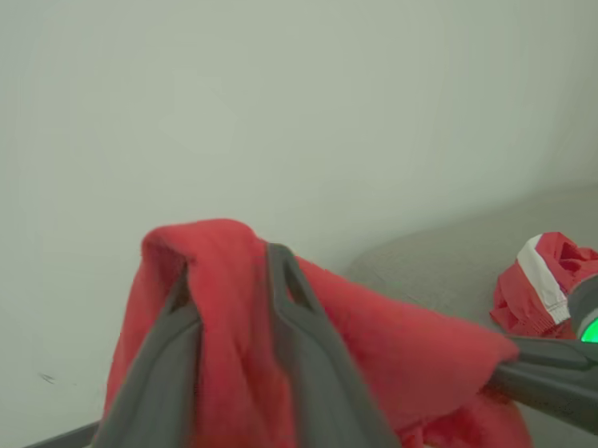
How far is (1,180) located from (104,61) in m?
0.187

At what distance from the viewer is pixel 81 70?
417mm

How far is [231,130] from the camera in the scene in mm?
558

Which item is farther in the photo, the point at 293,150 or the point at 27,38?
the point at 293,150

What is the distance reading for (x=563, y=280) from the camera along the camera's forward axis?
1.445 feet

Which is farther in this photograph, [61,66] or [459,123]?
[459,123]

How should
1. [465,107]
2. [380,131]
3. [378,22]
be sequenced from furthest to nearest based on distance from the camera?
1. [465,107]
2. [380,131]
3. [378,22]

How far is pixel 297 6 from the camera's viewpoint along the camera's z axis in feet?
1.730

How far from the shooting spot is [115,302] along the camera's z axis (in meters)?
0.570

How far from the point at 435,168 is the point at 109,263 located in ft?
2.128

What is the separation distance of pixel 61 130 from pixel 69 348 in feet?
1.089

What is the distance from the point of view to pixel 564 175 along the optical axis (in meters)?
1.176

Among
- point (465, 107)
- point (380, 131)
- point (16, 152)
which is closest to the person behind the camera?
point (16, 152)

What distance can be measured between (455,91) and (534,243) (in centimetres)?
38.9

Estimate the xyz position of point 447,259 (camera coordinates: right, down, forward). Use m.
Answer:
(0.224, 0.054, 0.633)

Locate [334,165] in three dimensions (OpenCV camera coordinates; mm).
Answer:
(61, -101, 692)

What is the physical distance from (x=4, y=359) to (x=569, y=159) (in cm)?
137.6

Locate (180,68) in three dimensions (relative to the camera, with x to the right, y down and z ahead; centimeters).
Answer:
(-15.0, -19.9, 47.9)

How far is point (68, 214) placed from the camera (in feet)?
1.573

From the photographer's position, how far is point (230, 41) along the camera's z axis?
49.9 cm

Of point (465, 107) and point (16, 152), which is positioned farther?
point (465, 107)

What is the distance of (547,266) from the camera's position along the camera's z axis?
45.6cm

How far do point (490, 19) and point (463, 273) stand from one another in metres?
0.486
